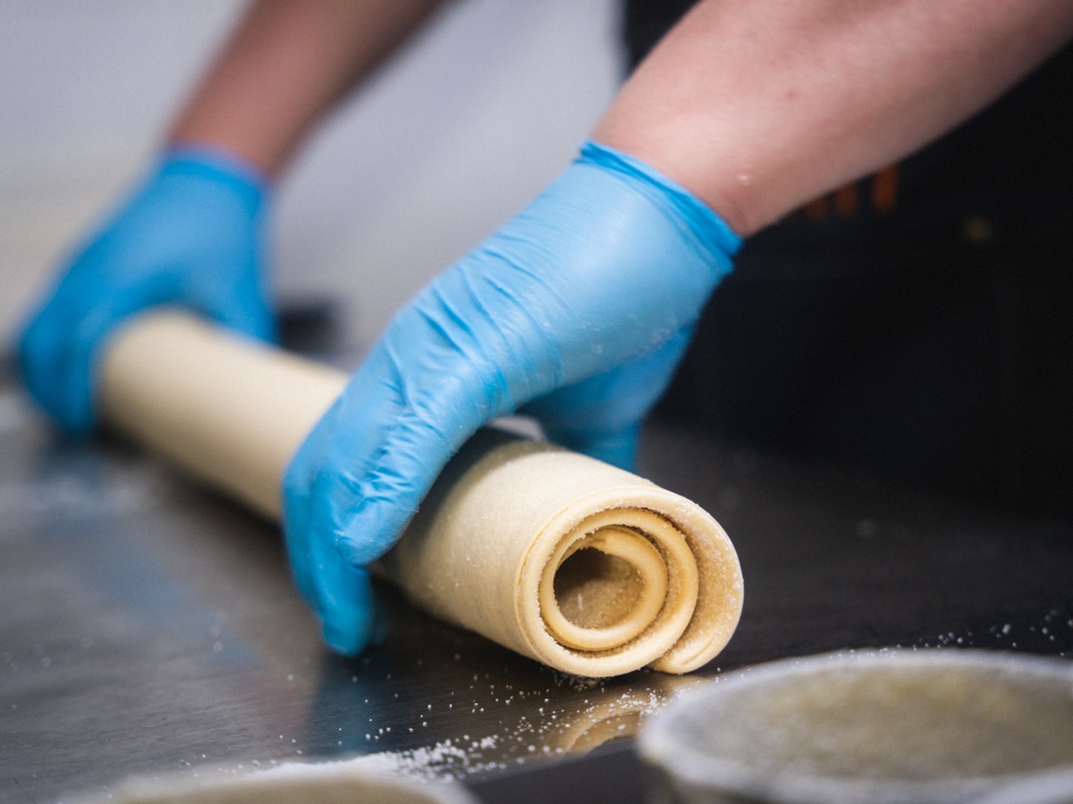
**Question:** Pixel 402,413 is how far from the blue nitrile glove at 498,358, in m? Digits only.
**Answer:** 0.036

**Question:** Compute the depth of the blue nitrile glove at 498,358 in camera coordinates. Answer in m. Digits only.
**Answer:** 0.538

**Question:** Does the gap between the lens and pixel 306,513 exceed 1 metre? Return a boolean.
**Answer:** false

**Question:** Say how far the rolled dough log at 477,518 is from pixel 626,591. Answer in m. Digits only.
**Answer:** 0.052

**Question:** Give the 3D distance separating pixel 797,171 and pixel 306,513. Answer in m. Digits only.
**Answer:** 0.202

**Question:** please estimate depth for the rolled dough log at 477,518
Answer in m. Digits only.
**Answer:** 0.528

